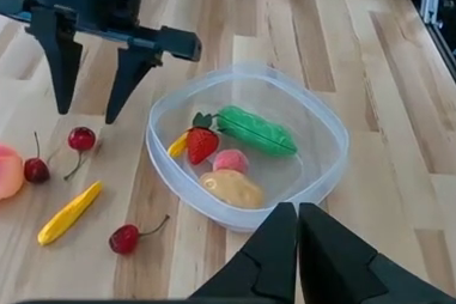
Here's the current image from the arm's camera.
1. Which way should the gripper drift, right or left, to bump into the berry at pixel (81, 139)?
left
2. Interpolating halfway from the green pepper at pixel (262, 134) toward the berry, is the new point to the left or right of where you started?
left
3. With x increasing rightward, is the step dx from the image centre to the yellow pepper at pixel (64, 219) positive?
no
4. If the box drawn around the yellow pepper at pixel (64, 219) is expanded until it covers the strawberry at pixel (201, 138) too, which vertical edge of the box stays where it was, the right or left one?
left
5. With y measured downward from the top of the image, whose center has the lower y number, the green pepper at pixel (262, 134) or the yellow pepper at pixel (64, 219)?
the green pepper
